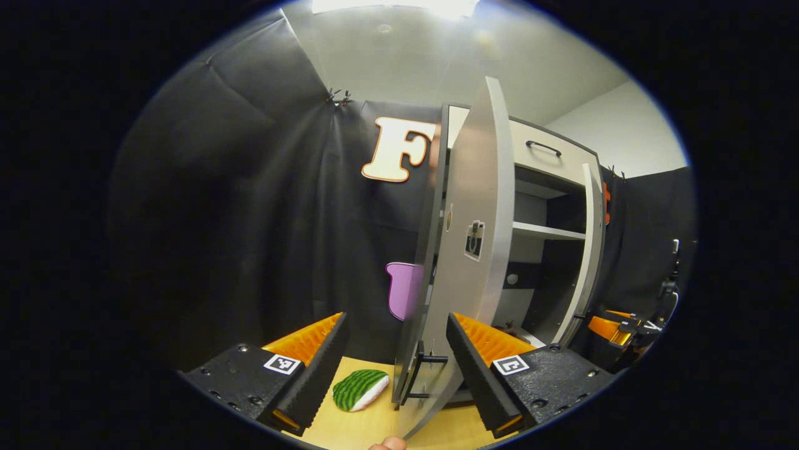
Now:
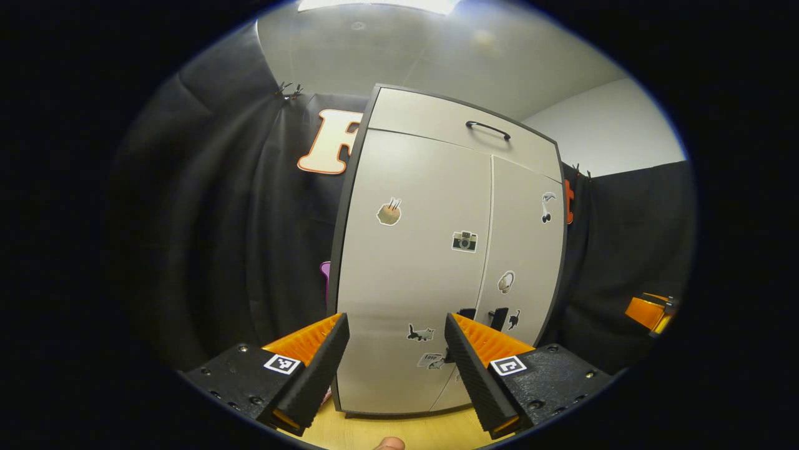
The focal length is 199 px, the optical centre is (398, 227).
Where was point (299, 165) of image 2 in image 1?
[364, 172]
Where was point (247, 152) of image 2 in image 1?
[308, 160]
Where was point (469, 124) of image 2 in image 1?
[529, 143]
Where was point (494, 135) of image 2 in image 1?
[548, 152]
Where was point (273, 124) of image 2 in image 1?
[329, 131]
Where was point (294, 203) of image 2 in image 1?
[361, 209]
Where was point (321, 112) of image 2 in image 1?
[376, 120]
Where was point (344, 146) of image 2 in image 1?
[405, 155]
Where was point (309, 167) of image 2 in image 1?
[374, 175]
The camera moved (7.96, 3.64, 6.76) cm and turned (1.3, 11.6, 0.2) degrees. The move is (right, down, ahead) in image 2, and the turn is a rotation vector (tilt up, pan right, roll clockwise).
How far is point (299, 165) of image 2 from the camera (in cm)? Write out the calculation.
Same point in image 1: (364, 172)
Lens distortion: too large to triangulate
Depth ≈ 64.6 cm
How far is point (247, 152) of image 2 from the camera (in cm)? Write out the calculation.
Same point in image 1: (308, 160)
Lens distortion: too large to triangulate
Depth ≈ 52.2 cm
